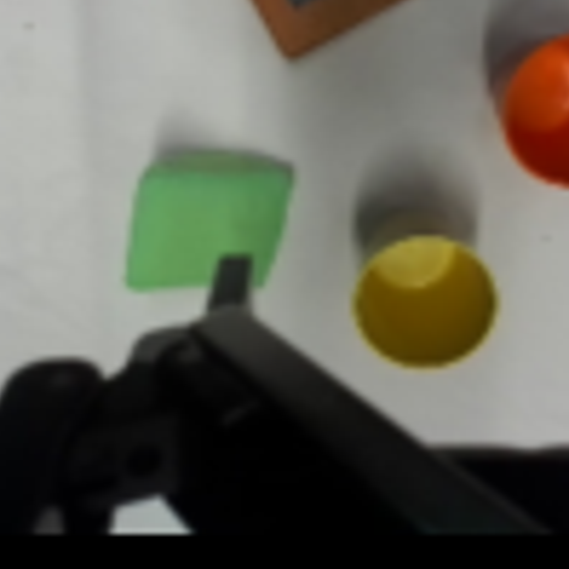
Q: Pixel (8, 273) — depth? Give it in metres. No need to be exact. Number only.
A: 0.49
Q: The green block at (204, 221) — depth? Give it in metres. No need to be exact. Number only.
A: 0.43
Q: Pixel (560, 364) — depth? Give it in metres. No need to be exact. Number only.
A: 0.49
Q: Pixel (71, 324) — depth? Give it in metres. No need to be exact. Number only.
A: 0.50
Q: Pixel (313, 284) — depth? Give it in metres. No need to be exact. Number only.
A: 0.48
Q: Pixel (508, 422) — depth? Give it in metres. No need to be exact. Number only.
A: 0.51
